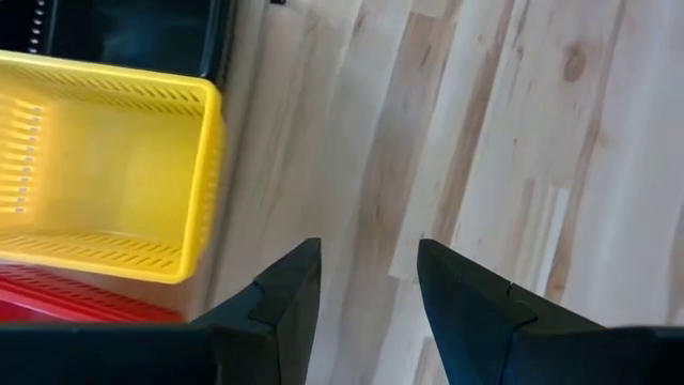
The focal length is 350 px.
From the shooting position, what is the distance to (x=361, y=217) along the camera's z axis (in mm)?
295

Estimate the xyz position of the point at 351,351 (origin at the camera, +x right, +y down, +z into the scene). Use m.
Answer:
(0.006, 0.130, 0.290)

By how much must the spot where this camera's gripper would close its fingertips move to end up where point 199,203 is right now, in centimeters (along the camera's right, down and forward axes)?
(-9.2, -1.5, 8.5)

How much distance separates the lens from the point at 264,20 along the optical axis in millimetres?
305

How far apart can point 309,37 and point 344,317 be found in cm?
24.3

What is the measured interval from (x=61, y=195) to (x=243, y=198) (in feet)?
0.45

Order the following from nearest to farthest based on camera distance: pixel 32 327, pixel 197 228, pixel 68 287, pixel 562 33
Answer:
pixel 32 327, pixel 197 228, pixel 68 287, pixel 562 33

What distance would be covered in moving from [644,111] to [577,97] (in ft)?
0.19

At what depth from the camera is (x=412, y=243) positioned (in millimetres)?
294

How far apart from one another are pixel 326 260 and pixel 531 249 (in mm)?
175

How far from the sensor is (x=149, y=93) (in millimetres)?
230

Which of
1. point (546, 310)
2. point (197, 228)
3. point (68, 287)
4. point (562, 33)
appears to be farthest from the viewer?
point (562, 33)

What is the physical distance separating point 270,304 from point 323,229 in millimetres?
231

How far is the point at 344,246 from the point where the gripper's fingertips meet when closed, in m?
0.19

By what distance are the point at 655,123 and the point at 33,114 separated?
50.7cm

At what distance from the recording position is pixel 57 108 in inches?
10.58

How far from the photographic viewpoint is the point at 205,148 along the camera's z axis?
0.643ft

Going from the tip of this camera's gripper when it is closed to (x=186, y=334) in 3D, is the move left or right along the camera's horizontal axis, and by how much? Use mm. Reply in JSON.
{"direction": "left", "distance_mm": 26}

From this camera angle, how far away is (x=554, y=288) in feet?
0.95

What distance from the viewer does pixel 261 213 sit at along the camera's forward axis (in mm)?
296

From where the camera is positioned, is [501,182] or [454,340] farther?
[501,182]

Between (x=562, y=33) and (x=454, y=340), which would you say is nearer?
(x=454, y=340)

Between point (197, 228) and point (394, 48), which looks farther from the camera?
point (394, 48)

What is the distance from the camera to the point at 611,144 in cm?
29.6

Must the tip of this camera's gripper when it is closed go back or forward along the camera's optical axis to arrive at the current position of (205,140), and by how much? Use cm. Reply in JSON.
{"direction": "forward", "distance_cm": 8.6}

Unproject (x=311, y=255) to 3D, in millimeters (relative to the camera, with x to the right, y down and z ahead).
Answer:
(-9, 15, 90)

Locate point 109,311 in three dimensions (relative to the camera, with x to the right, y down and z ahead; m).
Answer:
(-0.160, 0.079, 0.234)
